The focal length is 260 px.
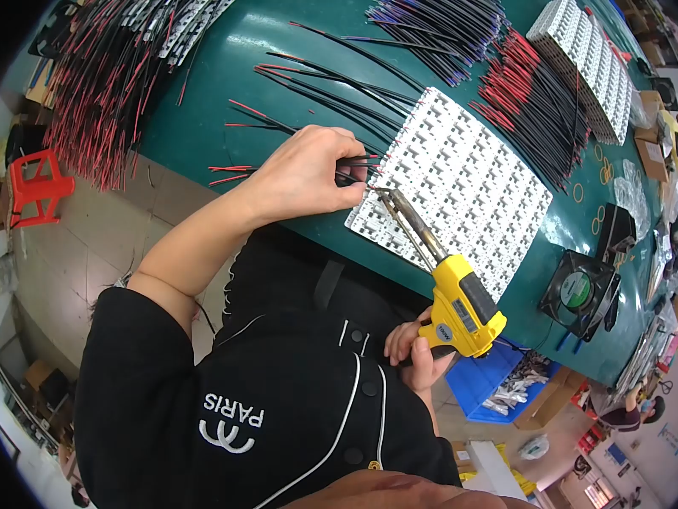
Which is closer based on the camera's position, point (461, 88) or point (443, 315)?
point (443, 315)

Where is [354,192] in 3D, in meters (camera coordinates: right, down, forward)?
(0.014, -0.057, 0.236)

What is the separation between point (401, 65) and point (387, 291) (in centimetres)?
35.4

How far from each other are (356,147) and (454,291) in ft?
0.49

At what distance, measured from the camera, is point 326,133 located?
19.4 centimetres

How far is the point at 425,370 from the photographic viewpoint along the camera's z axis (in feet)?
0.76

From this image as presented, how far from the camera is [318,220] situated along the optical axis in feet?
0.94

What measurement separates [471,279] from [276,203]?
0.17 m

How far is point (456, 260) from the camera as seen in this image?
205 mm

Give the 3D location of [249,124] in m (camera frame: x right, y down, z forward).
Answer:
(-0.099, -0.140, 0.245)

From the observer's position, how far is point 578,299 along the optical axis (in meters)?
0.26

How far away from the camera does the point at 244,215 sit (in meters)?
0.20

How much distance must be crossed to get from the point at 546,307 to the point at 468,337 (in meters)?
0.28

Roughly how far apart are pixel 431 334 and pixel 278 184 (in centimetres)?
19.4

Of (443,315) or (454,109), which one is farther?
(454,109)

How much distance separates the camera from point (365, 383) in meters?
0.20

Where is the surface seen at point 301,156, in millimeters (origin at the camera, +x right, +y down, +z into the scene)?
(-30, -76, 193)

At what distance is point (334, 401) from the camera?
181mm

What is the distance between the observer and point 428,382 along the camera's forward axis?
240 millimetres

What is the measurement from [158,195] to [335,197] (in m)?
1.20
